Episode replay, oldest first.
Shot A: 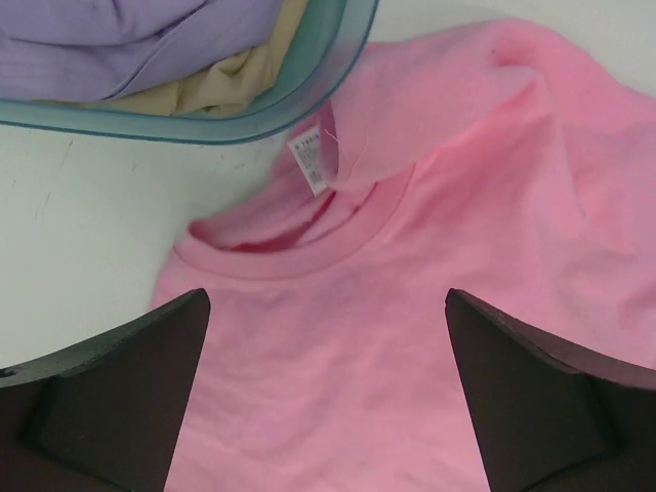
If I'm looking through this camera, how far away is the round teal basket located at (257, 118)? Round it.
Depth: 19 centimetres.
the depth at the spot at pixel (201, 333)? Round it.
Looks like 14 centimetres.
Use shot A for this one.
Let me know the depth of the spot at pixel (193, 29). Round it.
The depth is 22 centimetres.
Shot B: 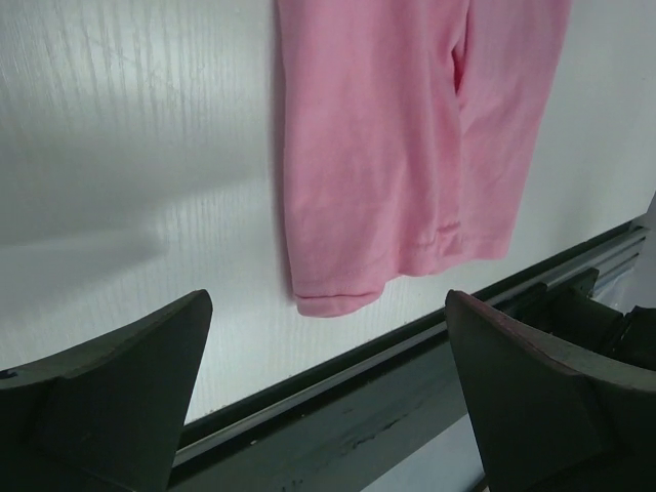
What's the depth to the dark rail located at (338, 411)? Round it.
Around 28 centimetres.
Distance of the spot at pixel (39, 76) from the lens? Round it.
12 centimetres, roughly.
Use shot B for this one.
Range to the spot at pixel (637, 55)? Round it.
The depth is 35 centimetres.
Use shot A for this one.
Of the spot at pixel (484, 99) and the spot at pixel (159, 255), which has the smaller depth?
The spot at pixel (484, 99), I think.
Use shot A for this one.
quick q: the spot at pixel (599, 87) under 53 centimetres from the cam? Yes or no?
yes
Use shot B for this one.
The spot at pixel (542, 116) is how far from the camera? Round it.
It's 29 centimetres away.
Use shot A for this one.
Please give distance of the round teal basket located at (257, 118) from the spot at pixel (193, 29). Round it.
Close to 7 centimetres.
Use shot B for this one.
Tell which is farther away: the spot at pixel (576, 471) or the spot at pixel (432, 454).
Probably the spot at pixel (432, 454).
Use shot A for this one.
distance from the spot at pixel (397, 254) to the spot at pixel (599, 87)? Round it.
Just about 16 centimetres.
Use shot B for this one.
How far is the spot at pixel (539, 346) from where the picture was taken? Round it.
Its depth is about 9 centimetres.
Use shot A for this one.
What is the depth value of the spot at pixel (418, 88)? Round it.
Its depth is about 23 centimetres.
